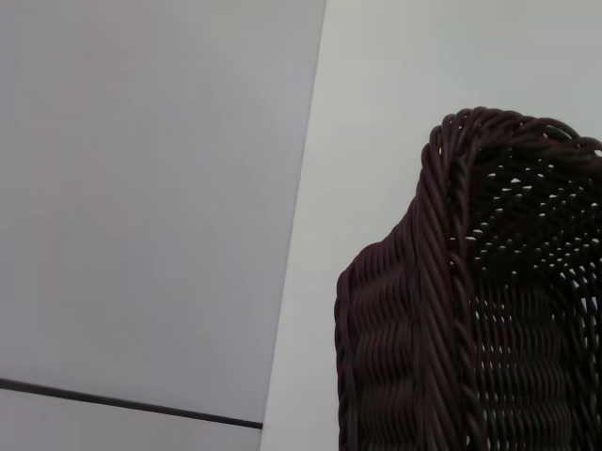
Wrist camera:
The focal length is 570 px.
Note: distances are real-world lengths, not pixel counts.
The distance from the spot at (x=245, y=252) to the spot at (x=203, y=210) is 5 cm.
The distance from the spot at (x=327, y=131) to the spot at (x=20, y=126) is 24 cm.
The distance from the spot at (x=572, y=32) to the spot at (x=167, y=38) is 28 cm.
